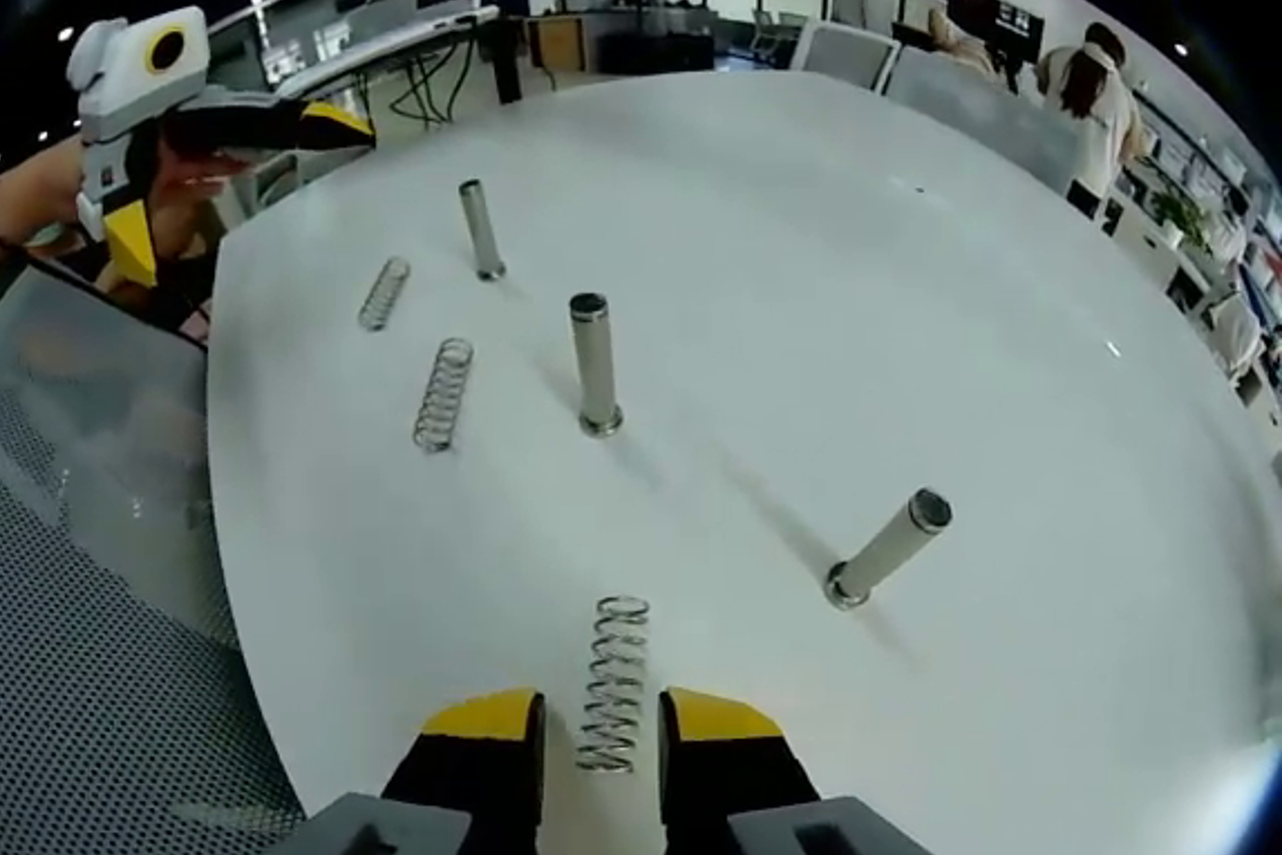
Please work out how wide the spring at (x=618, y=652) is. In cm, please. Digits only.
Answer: 1.7
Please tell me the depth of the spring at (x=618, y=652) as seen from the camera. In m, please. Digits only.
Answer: 0.137
